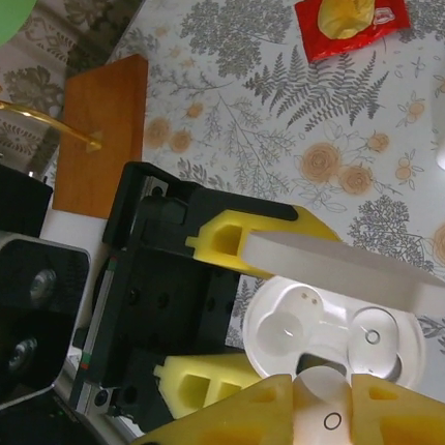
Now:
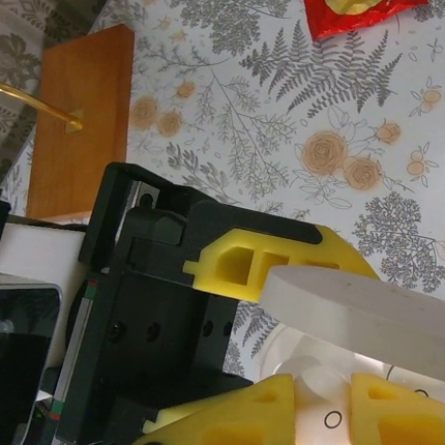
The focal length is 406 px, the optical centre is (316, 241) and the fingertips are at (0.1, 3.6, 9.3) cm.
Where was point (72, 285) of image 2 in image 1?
[98, 261]
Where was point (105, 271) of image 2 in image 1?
[123, 249]
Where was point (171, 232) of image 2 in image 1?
[176, 214]
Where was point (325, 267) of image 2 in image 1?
[296, 232]
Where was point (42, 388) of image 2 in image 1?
[74, 344]
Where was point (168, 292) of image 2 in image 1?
[176, 271]
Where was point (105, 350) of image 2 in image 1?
[123, 311]
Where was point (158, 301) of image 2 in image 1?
[168, 277]
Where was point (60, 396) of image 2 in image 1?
[88, 350]
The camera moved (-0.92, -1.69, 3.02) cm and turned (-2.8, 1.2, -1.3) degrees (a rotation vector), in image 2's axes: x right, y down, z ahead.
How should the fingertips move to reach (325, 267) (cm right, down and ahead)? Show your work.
Match in image 1: (296, 232)
Lens distortion: small
With the camera's turn undone = (296, 232) rotated by (2.8, -1.2, 1.3) degrees = (288, 212)
Shift in y = 212 − 267 = -55 px
Pixels from centre = 212 − 241 = -29 px
Depth = (focal length × move down − pixels from centre × move ahead) / shift = (406 × (-1.69) − (-29) × 3.02) / (-55) = (-686.14 − (-87.58)) / (-55) = -598.56 / (-55) = 10.9 cm
Right of the camera = (x − centre x) × depth / focal length = (325 − 316) × 10.9 / 406 = 0.2 cm
Down from the camera = (y − centre y) × depth / focal length = (267 − 241) × 10.9 / 406 = 0.7 cm
Offset = (right, down, depth) − fingertips = (0.2, 0.7, 10.9) − (0.1, 3.6, 9.3) = (0.1, -2.9, 1.6) cm
Between the fingers? no
